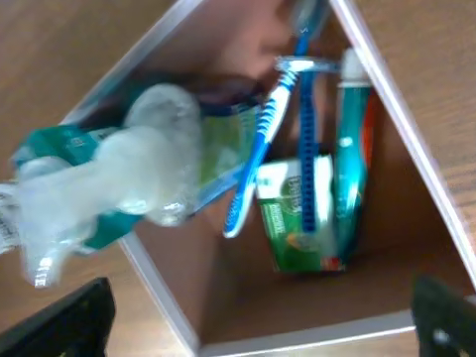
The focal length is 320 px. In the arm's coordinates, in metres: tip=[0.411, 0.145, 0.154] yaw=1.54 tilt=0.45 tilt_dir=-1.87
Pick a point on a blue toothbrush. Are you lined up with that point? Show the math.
Blue toothbrush: at (254, 159)
Going straight down, the gripper lands at: (342, 172)
Error right in the image ~ -0.061 m
Error up in the image ~ 0.003 m
Image right, in the arm's axes = (cos(yaw), sin(yaw)) = (cos(1.54), sin(1.54)) = (0.031, 1.000)
Image up, in the arm's axes = (-sin(yaw), cos(yaw)) = (-1.000, 0.031)
Move = error right * image right + error up * image up = -0.061 * (0.031, 1.000) + 0.003 * (-1.000, 0.031) = (-0.005, -0.061) m
New position = tip + move = (0.411, 0.145) + (-0.005, -0.061) = (0.406, 0.084) m
Distance to move = sqrt((-0.005)**2 + (-0.061)**2) = 0.061 m
Lined up (within 0.02 m)? 0.061 >= 0.02, so no
